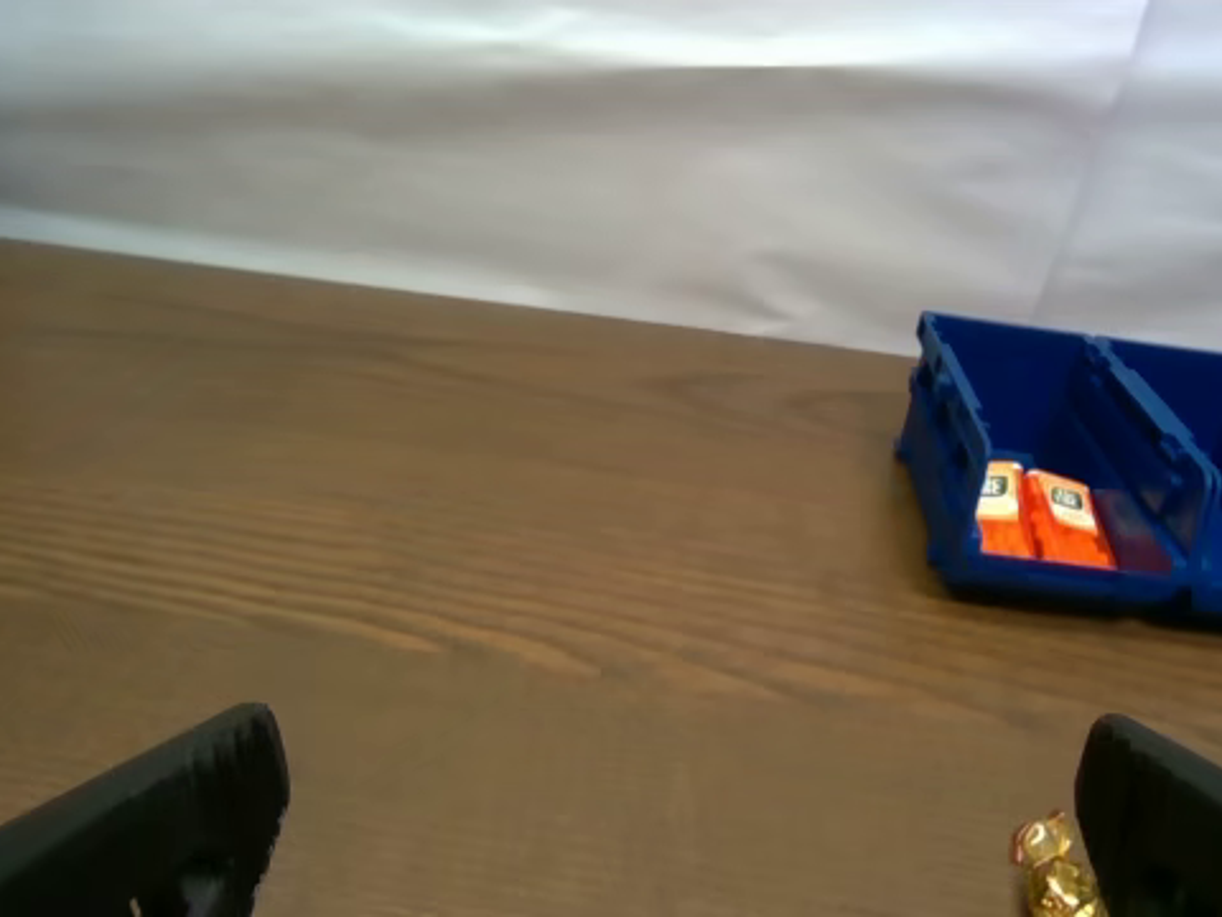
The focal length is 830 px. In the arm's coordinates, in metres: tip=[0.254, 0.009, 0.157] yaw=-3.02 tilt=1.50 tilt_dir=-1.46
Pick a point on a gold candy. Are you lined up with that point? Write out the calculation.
Gold candy: pixel (1057, 862)
Spot straight below the gripper: below the picture
Offset right in the picture: about 0.139 m
Offset up in the picture: about 0.104 m
Picture right, in the arm's axes = (cos(yaw), sin(yaw)) = (cos(-3.02), sin(-3.02)) = (-0.993, -0.121)
Picture up, in the arm's axes = (-sin(yaw), cos(yaw)) = (0.121, -0.993)
Move = offset right * picture right + offset up * picture up = 0.139 * (-0.993, -0.121) + 0.104 * (0.121, -0.993) = (-0.125, -0.120) m
New position = tip + move = (0.254, 0.009) + (-0.125, -0.120) = (0.129, -0.111) m
Distance to move = sqrt((-0.125)^2 + (-0.120)^2) = 0.173 m
Lined up (within 0.02 m)? 0.173 >= 0.02, so no
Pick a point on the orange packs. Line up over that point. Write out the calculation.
Orange packs: pixel (1045, 518)
Spot straight below the gripper: below the picture
Offset right in the picture: about 0.181 m
Offset up in the picture: about 0.271 m
Picture right, in the arm's axes = (cos(yaw), sin(yaw)) = (cos(-3.02), sin(-3.02)) = (-0.993, -0.121)
Picture up, in the arm's axes = (-sin(yaw), cos(yaw)) = (0.121, -0.993)
Move = offset right * picture right + offset up * picture up = 0.181 * (-0.993, -0.121) + 0.271 * (0.121, -0.993) = (-0.147, -0.291) m
New position = tip + move = (0.254, 0.009) + (-0.147, -0.291) = (0.107, -0.282) m
Distance to move = sqrt((-0.147)^2 + (-0.291)^2) = 0.326 m
Lined up to begin with (within 0.02 m)? 0.326 >= 0.02, so no
